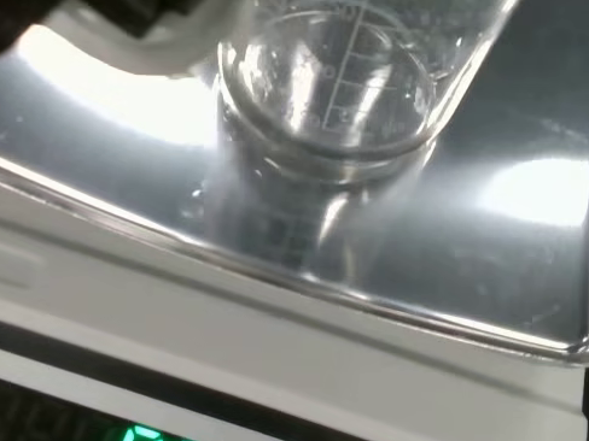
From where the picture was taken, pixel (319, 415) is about 17.4 centimeters away.
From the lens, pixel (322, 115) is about 19.2 centimeters away.
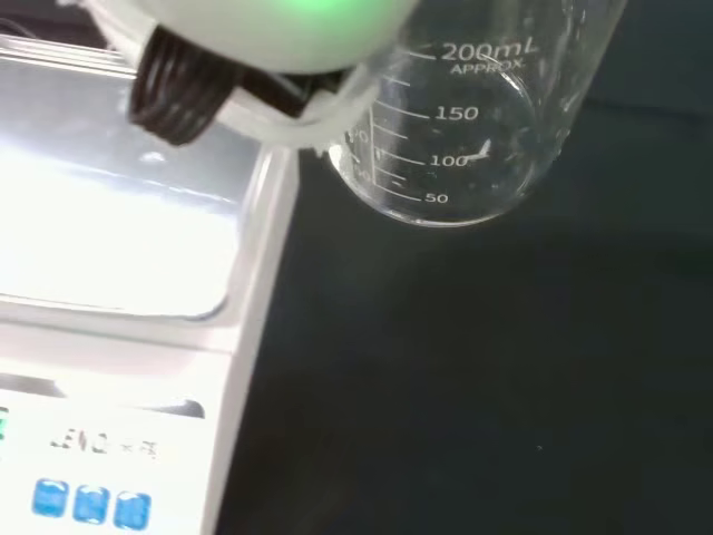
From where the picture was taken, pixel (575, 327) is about 34.7 centimeters away.
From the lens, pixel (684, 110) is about 42.1 centimeters away.
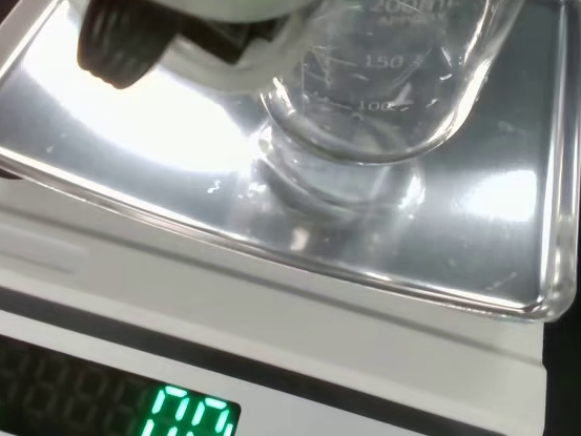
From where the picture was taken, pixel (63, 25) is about 21.1 centimeters away.
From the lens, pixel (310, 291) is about 19.1 centimeters away.
